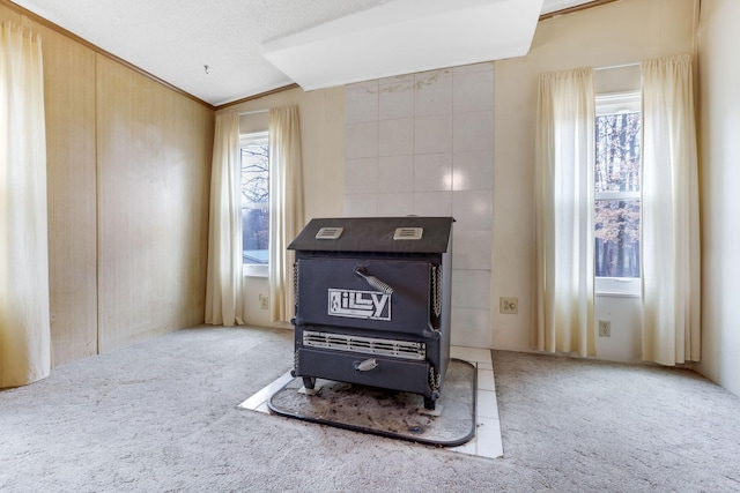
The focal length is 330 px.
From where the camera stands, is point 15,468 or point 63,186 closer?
point 15,468

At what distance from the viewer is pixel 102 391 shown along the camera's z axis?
179 cm

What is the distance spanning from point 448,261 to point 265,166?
232cm

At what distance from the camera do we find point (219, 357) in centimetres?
233

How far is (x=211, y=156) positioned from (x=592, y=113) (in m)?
3.36

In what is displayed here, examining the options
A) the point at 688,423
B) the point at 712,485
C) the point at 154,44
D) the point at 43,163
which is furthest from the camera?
the point at 154,44

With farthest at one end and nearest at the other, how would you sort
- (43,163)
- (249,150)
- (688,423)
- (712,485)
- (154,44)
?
1. (249,150)
2. (154,44)
3. (43,163)
4. (688,423)
5. (712,485)

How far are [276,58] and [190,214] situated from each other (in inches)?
66.2

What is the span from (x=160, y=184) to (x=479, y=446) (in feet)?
10.1

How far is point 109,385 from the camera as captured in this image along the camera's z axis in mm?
1877

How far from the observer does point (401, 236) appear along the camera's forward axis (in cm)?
157

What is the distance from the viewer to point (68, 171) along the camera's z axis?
7.24 ft

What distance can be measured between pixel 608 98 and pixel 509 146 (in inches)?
27.6

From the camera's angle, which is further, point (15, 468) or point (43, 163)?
point (43, 163)

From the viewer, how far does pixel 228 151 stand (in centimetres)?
321

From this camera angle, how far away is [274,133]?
302 centimetres

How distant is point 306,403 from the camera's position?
1.67 m

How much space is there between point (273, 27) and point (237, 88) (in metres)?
1.00

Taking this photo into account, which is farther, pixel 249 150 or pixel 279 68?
pixel 249 150

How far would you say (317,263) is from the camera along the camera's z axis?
1.67m

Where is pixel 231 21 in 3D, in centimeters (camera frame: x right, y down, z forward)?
(-92, -150, 216)

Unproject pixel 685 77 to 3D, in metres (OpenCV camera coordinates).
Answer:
(1.99, -1.07, 2.06)

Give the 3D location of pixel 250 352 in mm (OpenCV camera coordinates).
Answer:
(-891, 792, 2426)
